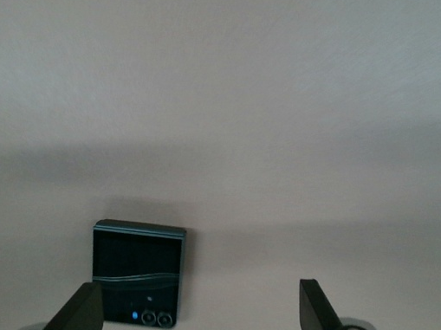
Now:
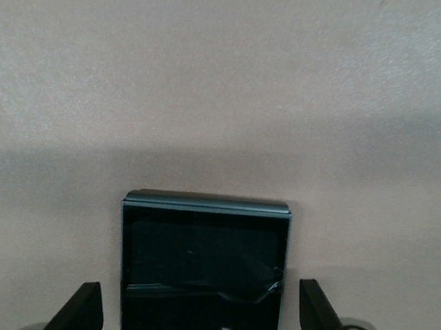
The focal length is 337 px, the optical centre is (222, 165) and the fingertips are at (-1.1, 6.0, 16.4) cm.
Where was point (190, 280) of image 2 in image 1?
[130, 271]
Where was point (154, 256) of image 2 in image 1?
[110, 257]
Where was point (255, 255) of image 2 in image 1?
[165, 258]
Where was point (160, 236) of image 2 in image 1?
[113, 246]
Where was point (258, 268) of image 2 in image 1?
[166, 265]
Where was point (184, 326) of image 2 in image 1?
[127, 297]
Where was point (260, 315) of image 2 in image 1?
[168, 291]
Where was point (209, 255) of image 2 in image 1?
[140, 258]
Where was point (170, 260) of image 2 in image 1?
[119, 260]
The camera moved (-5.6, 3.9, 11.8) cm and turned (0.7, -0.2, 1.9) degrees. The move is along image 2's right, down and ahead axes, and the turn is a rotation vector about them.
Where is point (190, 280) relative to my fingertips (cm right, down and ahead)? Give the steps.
Same point in image 1: (130, 271)
Lens distortion: small
With the camera's turn undone = (130, 271) rotated by (-0.7, 0.2, -1.9) degrees = (135, 278)
Shift in x = 135 − 190 = -55 px
Pixels from centre = 135 − 222 = -87 px
Depth = (focal length × move right − pixels from centre × move ahead) / shift = (337 × (-5.6) − (-87) × 11.8) / (-55) = (-1887.2 − (-1026.6)) / (-55) = -860.6 / (-55) = 15.6 cm
Right of the camera = (x − centre x) × depth / focal length = (190 − 222) × 15.6 / 337 = -1.5 cm
Down from the camera = (y − centre y) × depth / focal length = (280 − 165) × 15.6 / 337 = 5.3 cm
Offset = (right, down, depth) − fingertips = (-1.5, 5.3, 15.6) − (-1.1, 6.0, 16.4) = (-0.4, -0.7, -0.8) cm
Between the fingers? yes
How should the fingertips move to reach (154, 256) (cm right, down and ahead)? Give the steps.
Same point in image 1: (110, 257)
Lens distortion: small
With the camera's turn undone = (110, 257) rotated by (-0.7, 0.2, -1.9) degrees = (114, 265)
Shift in x = 114 − 154 = -40 px
Pixels from centre = 114 − 222 = -108 px
Depth = (focal length × move right − pixels from centre × move ahead) / shift = (337 × (-5.6) − (-108) × 11.8) / (-40) = (-1887.2 − (-1274.4)) / (-40) = -612.8 / (-40) = 15.3 cm
Right of the camera = (x − centre x) × depth / focal length = (154 − 222) × 15.3 / 337 = -3.1 cm
Down from the camera = (y − centre y) × depth / focal length = (256 − 165) × 15.3 / 337 = 4.1 cm
Offset = (right, down, depth) − fingertips = (-3.1, 4.1, 15.3) − (-1.1, 6.0, 16.4) = (-2.0, -1.9, -1.1) cm
Between the fingers? no
